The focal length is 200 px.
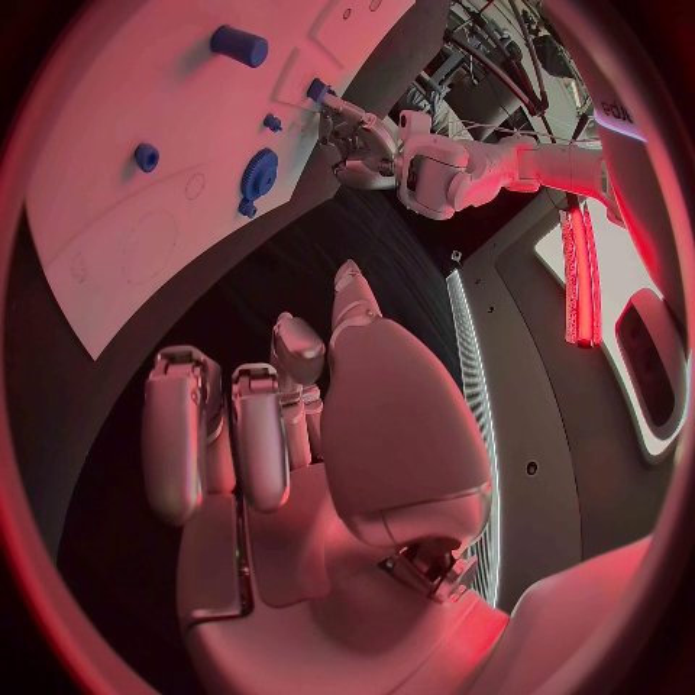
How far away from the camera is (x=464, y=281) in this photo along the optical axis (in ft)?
7.884

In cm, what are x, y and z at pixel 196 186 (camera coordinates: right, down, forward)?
(-14.1, -12.4, 13.1)

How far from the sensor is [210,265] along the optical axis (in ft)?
0.897

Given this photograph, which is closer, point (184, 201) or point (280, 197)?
point (184, 201)

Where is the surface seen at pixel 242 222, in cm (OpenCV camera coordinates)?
(-15.4, -15.4, 25.4)

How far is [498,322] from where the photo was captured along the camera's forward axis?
5.809 ft

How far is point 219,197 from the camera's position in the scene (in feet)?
0.569

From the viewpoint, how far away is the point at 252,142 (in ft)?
0.520

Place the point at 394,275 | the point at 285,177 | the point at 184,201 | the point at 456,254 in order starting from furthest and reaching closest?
the point at 456,254, the point at 394,275, the point at 285,177, the point at 184,201

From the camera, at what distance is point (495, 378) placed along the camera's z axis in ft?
5.115

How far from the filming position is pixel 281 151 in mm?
216

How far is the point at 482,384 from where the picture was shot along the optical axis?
5.403 feet

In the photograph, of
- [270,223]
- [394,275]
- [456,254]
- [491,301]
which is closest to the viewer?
[270,223]

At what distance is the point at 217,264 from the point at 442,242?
288.8cm

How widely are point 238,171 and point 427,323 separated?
170.3 cm

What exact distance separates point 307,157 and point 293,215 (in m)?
0.198

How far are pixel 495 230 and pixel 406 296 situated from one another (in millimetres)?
2253

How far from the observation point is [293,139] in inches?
8.58

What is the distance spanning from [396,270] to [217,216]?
58.07 inches

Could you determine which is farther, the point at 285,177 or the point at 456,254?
the point at 456,254

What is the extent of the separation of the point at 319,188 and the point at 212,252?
398 millimetres

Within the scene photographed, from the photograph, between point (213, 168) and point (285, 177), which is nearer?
point (213, 168)

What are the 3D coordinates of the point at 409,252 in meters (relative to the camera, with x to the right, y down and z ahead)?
(0.683, -0.775, 1.850)
